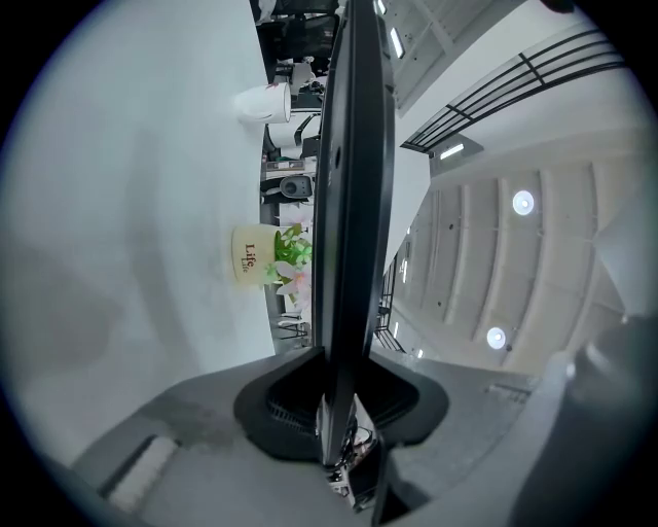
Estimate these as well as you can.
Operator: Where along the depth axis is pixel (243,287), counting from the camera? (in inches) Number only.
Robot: 10.9
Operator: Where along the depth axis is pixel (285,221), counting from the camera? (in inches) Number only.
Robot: 112.7
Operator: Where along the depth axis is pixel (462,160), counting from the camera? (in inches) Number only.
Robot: 112.3
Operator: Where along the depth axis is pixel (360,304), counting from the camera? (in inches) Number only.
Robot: 2.8
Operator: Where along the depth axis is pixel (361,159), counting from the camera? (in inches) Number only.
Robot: 2.5
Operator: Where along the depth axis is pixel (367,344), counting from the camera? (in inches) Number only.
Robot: 3.0
